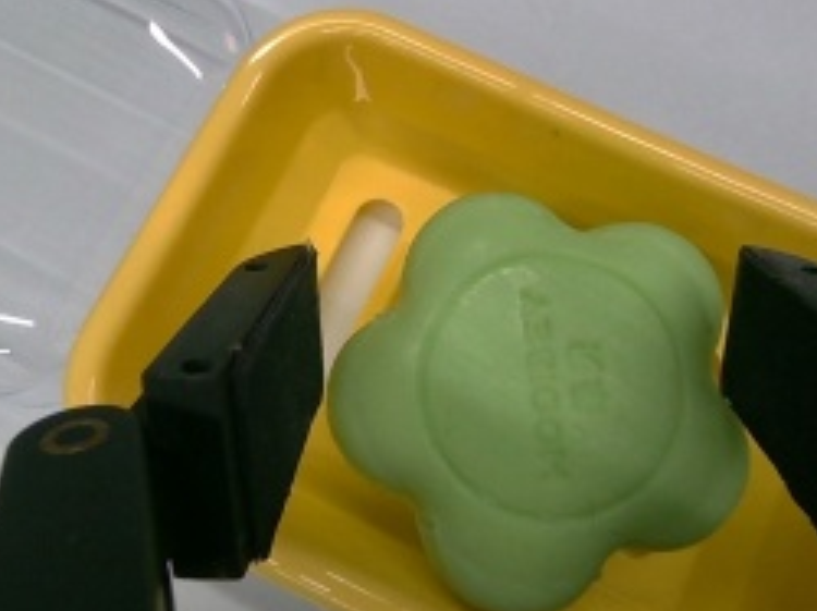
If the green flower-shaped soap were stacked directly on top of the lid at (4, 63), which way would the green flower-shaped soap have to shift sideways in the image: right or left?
left

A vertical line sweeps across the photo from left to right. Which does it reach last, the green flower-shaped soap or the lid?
the green flower-shaped soap

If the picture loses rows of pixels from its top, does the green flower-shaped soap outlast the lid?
yes

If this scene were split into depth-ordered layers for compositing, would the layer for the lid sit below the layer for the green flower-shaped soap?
yes

